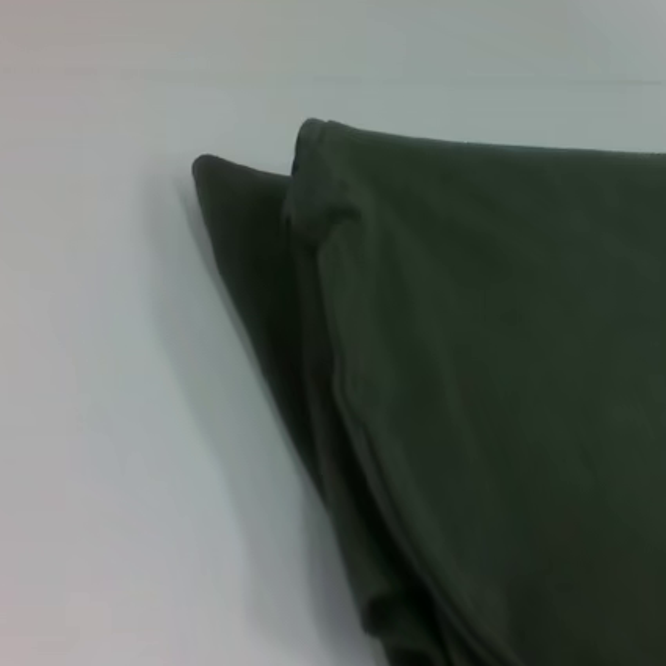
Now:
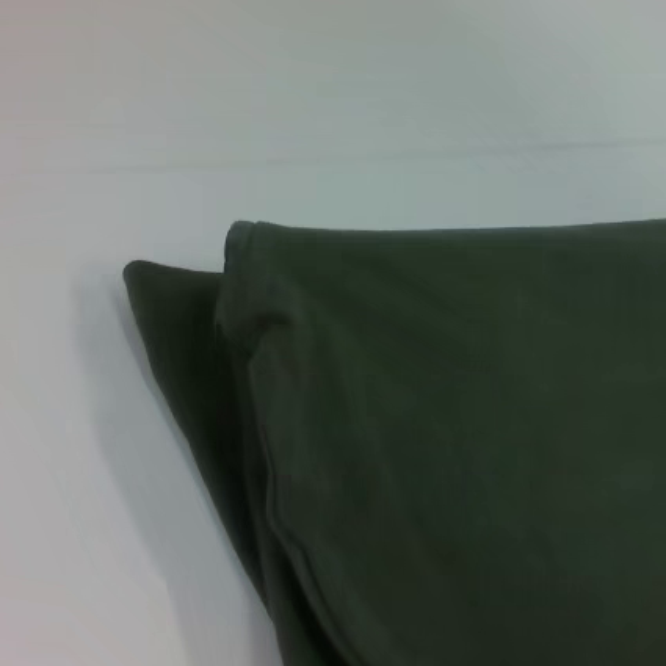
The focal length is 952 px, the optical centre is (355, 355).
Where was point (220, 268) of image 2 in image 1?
[286, 170]
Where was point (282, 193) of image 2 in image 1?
[345, 106]
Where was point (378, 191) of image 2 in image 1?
[441, 111]
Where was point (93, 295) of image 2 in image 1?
[156, 192]
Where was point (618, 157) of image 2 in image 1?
out of view
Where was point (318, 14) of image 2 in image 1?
out of view
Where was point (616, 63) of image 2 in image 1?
out of view
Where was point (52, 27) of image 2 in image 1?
out of view
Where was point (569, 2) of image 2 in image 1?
out of view
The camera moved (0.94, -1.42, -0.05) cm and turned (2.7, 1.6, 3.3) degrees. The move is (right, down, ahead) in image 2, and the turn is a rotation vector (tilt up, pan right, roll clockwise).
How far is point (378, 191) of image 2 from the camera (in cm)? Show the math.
Match in image 1: (441, 111)
Lens distortion: small
Without the rotation = (441, 111) rotated by (-2.7, -1.6, -3.3) degrees = (401, 155)
Parallax in y = 155 - 191 = -36 px
Pixels from centre = 155 - 355 = -200 px
Depth = (focal length × move down - pixels from centre × move ahead) / parallax = (952 × (-1.42) - (-200) × (-0.05)) / (-36) = (-1351.84 - 10) / (-36) = -1361.84 / (-36) = 37.8 cm
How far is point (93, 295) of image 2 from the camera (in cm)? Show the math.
Match in image 1: (156, 192)
Lens distortion: small
Without the rotation = (156, 192) rotated by (-2.7, -1.6, -3.3) degrees = (122, 249)
Parallax in y = 249 - 295 = -46 px
Pixels from centre = 249 - 355 = -106 px
Depth = (focal length × move down - pixels from centre × move ahead) / parallax = (952 × (-1.42) - (-106) × (-0.05)) / (-46) = (-1351.84 - 5.3) / (-46) = -1357.14 / (-46) = 29.5 cm
